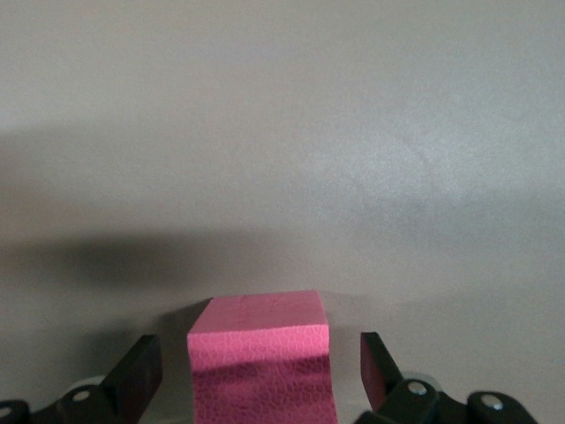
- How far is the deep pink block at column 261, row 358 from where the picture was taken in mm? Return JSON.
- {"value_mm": 137}
